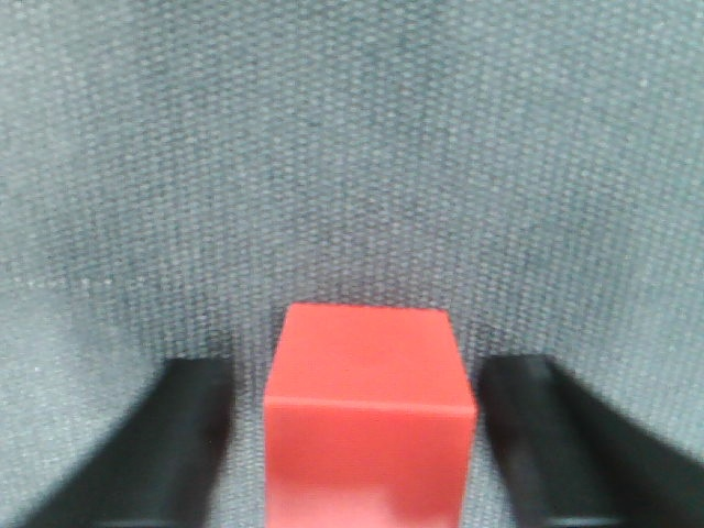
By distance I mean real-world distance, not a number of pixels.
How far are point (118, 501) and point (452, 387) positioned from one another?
51 mm

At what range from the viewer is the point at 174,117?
94 mm

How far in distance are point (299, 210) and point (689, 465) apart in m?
0.07

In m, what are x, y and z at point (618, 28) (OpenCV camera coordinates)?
(0.043, -0.035, 0.088)

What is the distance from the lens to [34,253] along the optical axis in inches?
4.09

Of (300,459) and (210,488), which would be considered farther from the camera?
(210,488)

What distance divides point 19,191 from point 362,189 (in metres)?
0.06

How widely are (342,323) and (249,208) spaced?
28 mm

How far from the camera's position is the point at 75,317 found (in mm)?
109

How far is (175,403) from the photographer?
0.323 ft

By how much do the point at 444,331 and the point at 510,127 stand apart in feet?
0.13

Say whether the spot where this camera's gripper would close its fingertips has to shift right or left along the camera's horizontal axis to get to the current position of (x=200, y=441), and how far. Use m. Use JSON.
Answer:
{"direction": "left", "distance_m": 0.027}

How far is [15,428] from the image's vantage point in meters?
0.12

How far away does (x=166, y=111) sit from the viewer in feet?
0.31

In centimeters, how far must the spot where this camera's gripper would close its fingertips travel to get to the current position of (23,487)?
7.9

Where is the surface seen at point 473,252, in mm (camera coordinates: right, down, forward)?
(23, 1, 103)

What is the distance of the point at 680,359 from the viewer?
0.361ft

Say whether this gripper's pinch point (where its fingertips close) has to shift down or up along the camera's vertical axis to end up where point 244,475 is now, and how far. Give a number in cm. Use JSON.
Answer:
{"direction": "down", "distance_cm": 2.2}

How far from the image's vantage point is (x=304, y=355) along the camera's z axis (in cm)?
9.2

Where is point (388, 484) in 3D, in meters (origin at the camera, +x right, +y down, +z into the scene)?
(0.006, 0.037, 0.086)

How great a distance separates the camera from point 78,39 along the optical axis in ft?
0.29

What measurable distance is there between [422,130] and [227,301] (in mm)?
50

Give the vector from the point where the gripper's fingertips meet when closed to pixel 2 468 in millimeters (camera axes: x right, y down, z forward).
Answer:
(-79, 20, 3)
